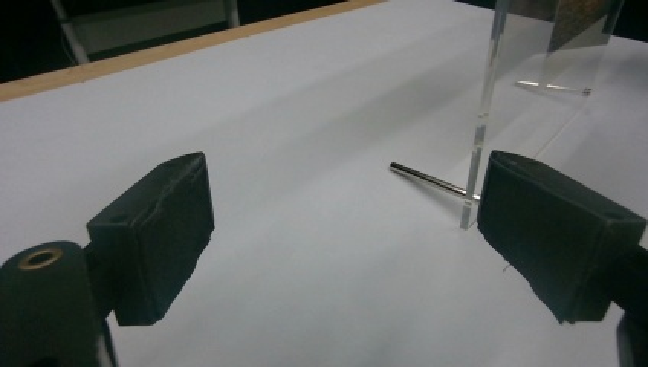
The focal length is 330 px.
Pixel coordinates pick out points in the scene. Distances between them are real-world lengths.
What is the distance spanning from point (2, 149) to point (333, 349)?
28.5 centimetres

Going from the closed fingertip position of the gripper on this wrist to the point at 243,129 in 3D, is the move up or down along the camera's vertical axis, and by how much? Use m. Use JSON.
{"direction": "up", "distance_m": 0.041}

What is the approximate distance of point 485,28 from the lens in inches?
20.02

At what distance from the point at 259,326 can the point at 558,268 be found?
0.126 meters

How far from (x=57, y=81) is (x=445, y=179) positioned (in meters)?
0.428

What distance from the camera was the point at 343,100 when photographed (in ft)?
1.053

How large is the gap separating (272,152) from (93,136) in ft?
0.477

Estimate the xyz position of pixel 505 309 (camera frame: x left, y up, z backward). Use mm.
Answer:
(-91, -64, -166)

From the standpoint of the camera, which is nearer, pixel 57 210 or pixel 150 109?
pixel 57 210

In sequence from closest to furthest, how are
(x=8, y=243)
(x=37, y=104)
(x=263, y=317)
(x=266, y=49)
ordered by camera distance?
(x=263, y=317) < (x=8, y=243) < (x=37, y=104) < (x=266, y=49)

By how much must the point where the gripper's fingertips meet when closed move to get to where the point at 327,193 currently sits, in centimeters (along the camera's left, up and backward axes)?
(0.2, -1.1, -11.6)

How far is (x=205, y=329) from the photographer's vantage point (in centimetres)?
15.3

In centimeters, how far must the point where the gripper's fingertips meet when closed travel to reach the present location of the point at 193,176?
4.4

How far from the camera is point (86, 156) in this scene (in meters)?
0.244

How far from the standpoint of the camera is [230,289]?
169 millimetres

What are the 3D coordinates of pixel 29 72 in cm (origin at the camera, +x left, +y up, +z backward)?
(118.5, 44.8, -132.6)

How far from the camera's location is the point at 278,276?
17.6cm

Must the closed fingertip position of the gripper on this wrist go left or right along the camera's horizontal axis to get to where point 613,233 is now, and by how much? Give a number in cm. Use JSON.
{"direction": "right", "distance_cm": 5.1}

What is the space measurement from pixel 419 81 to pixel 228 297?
29.5cm

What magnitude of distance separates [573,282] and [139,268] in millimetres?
89

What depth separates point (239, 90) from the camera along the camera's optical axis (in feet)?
1.077

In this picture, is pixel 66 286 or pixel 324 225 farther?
pixel 324 225

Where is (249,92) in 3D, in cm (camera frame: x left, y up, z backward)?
(7.3, 9.0, -32.7)

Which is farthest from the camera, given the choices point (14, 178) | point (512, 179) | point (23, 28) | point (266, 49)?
point (23, 28)

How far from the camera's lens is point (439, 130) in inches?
11.32

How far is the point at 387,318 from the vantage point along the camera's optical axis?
160 mm

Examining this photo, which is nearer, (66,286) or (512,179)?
(66,286)
